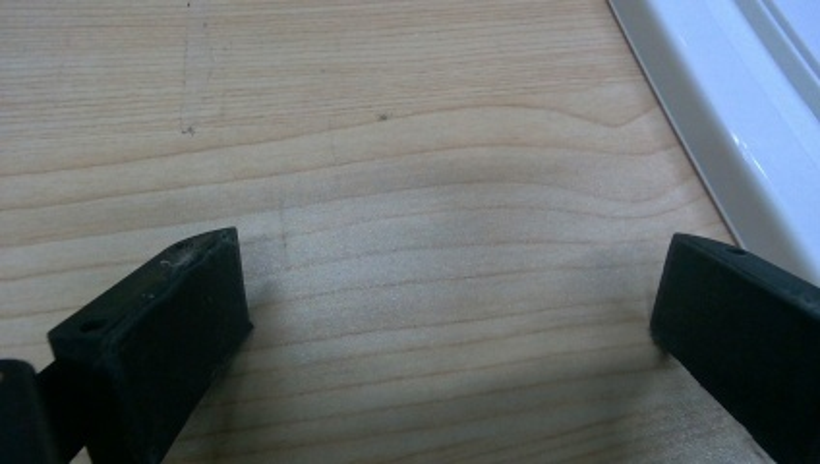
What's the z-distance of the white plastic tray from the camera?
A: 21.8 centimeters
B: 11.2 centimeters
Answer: B
